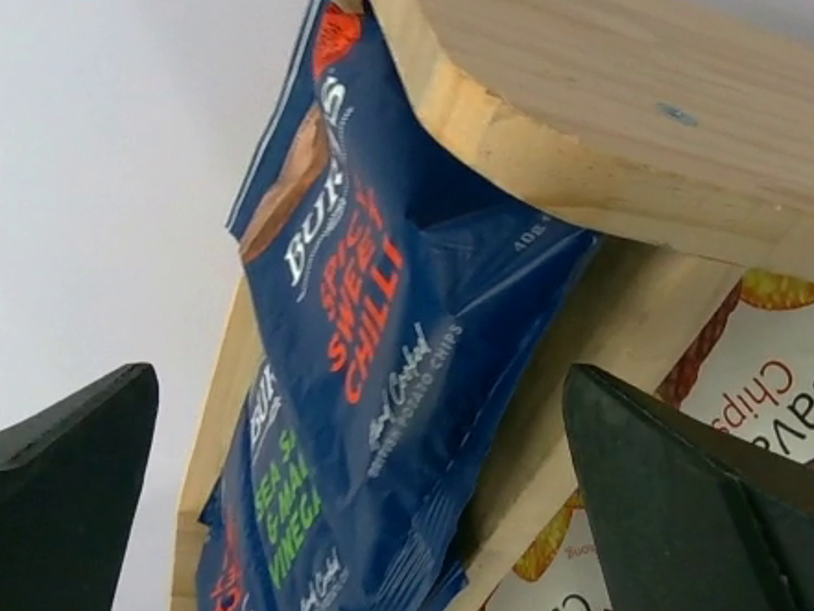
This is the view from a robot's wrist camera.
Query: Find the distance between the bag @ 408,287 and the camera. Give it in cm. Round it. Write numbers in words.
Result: seventeen centimetres
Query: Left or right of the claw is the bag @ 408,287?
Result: right
